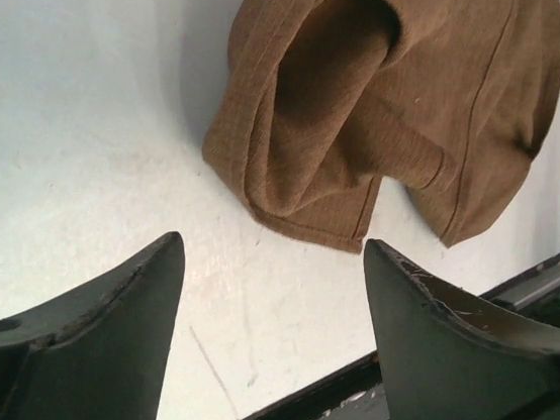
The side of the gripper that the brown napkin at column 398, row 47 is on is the right.
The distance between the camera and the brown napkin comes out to 21.8cm.
